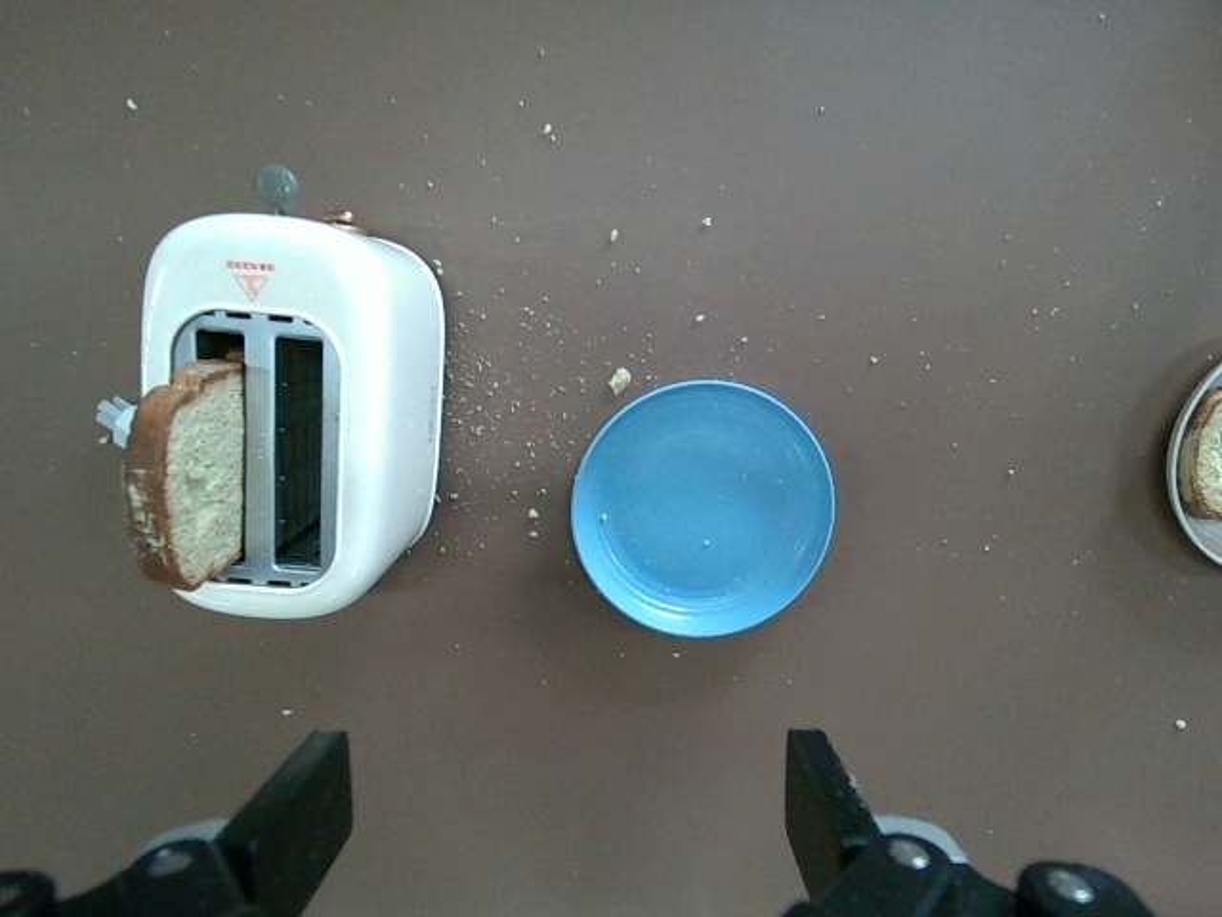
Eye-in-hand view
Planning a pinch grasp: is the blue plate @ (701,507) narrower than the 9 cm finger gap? no
